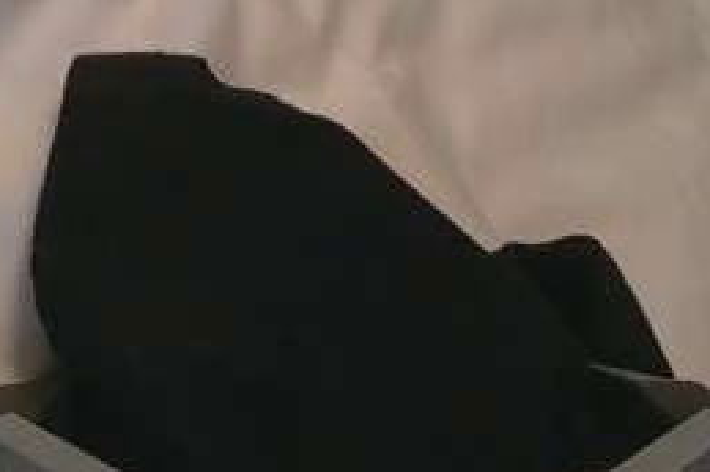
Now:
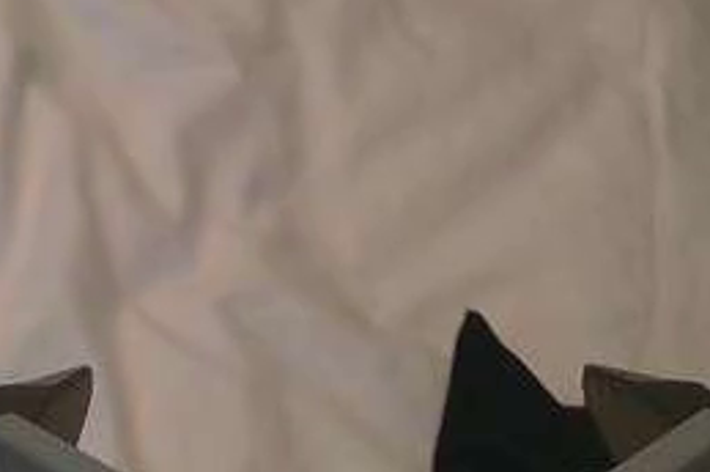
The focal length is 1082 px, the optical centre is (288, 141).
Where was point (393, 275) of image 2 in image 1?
[508, 175]
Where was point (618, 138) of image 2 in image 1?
out of view
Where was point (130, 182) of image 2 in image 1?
out of view
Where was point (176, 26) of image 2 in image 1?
out of view
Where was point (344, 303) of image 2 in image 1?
[462, 185]
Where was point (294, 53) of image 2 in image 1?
out of view
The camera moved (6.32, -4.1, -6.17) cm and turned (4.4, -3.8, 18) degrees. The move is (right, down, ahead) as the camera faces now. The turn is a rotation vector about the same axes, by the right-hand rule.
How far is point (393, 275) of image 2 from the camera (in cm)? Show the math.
Match in image 1: (508, 175)
Lens distortion: small
With the camera's turn undone = (508, 175) rotated by (-4.4, 3.8, -18) degrees = (596, 176)
Shift in x = 596 − 393 = 203 px
Pixels from centre = 596 − 288 = 308 px
Depth = (focal length × move right − pixels from centre × move ahead) / shift = (1082 × 6.32 − 308 × (-6.17)) / 203 = (6838.24 − (-1900.36)) / 203 = 8738.6 / 203 = 43.0 cm
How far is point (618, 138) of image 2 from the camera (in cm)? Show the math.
Match in image 1: out of view, so can't triangulate
Depth by eye ≈ 58.6 cm
